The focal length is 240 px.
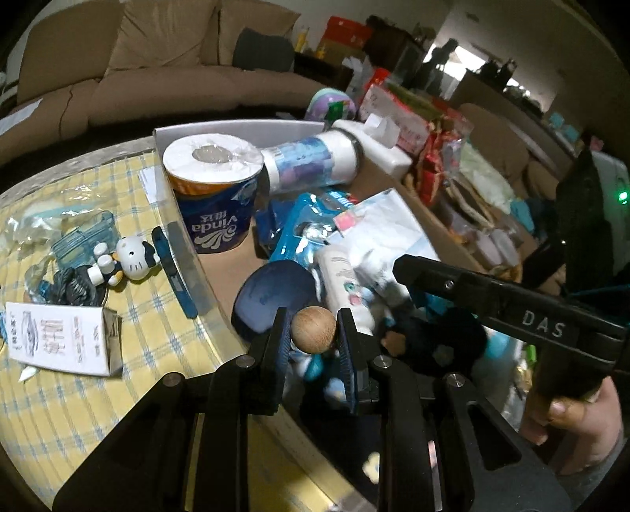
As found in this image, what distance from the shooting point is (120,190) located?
0.26 metres

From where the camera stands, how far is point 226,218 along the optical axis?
0.734 ft

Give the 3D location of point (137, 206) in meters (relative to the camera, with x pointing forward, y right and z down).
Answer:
(0.256, -0.230, -0.064)

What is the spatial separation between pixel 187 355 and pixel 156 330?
0.127 feet

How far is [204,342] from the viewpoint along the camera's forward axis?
0.641 feet

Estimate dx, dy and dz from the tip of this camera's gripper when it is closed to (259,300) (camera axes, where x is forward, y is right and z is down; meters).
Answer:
(0.028, -0.035, -0.004)

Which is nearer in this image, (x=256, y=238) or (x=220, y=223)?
(x=220, y=223)

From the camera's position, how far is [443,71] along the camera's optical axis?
6.714ft

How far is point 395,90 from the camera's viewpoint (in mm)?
469

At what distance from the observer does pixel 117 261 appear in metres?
0.17

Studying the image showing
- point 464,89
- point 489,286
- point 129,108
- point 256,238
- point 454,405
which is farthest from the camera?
point 464,89

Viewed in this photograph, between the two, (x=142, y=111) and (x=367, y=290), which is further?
(x=142, y=111)

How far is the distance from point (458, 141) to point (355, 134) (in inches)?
10.55

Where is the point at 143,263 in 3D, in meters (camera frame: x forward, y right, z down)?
(0.192, -0.160, 0.008)

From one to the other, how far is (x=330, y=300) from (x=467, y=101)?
1970mm

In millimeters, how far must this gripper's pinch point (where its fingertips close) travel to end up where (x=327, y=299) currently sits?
44

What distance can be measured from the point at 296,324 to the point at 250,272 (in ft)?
0.52

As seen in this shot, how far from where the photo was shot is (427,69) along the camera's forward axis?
6.504 feet

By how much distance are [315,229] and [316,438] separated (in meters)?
0.19

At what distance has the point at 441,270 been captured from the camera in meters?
0.12

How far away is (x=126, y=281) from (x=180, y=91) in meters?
0.82

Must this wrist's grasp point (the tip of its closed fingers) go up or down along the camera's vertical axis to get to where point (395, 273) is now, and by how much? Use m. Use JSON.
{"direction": "up", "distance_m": 0.023}

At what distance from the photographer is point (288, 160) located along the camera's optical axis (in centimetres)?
24.7

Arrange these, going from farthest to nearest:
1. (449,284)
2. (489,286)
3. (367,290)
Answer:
1. (367,290)
2. (449,284)
3. (489,286)

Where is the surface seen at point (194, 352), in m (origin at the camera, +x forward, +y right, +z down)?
(0.186, -0.105, 0.087)

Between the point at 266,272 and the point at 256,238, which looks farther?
the point at 256,238

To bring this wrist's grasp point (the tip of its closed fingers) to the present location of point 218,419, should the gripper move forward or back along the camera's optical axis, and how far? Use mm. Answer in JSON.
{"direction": "back", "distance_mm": 79}
